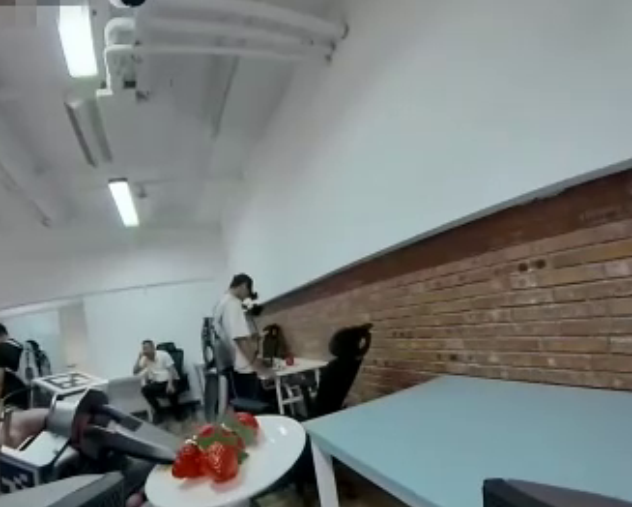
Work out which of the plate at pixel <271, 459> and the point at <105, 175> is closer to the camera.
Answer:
plate at pixel <271, 459>
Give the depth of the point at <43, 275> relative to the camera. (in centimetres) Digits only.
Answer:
351.9
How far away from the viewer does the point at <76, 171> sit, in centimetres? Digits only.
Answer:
285.8
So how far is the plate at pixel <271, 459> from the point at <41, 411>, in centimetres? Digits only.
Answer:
23.2
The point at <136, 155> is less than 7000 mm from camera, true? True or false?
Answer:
true
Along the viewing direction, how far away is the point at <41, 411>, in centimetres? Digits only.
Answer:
18.2
